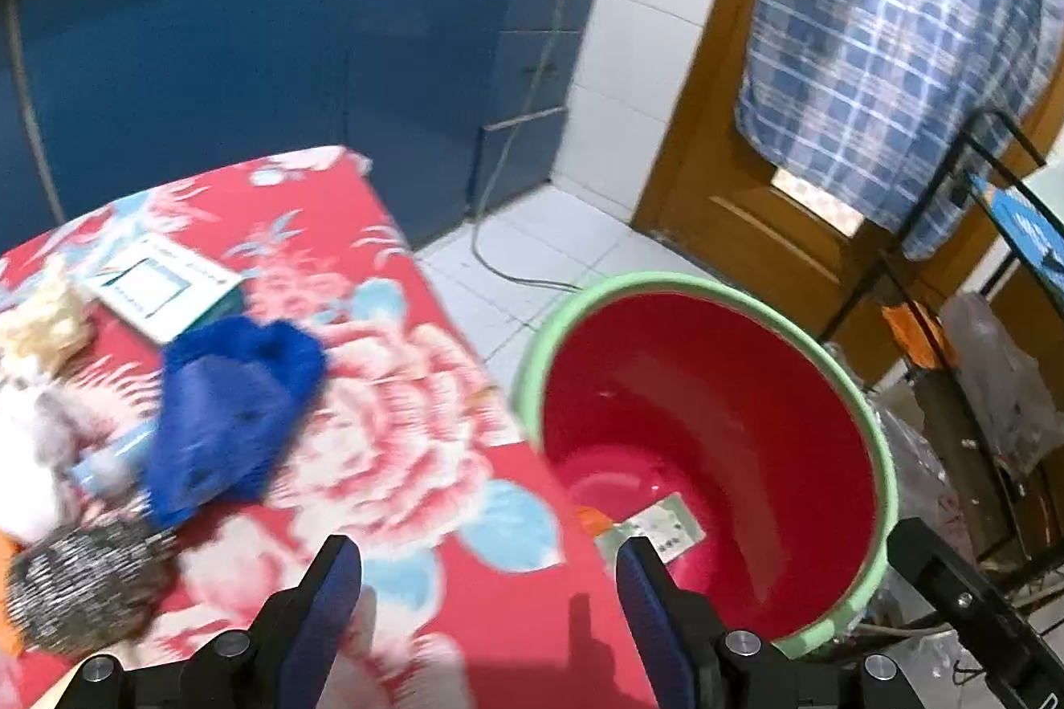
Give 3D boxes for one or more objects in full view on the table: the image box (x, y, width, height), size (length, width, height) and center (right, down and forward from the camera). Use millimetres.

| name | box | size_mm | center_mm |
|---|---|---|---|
| blue cloth | [145, 316, 180, 212] | [88, 54, 44] | [-106, 20, 153] |

